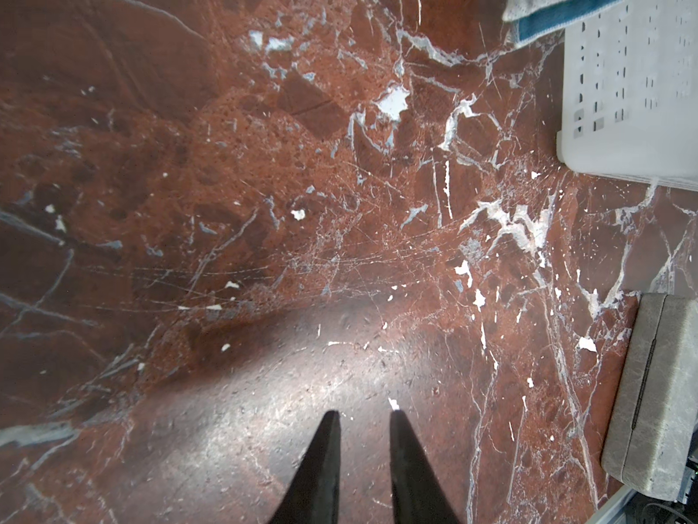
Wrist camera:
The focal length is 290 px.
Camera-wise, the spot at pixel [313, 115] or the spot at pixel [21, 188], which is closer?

The spot at pixel [21, 188].

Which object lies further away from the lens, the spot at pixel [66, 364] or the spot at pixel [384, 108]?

The spot at pixel [384, 108].

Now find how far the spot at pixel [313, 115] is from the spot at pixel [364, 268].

7.5 centimetres.

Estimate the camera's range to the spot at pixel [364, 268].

15.7 centimetres.

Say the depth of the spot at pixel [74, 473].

11.7 centimetres.

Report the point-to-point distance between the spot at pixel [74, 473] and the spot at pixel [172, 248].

8.5 centimetres.

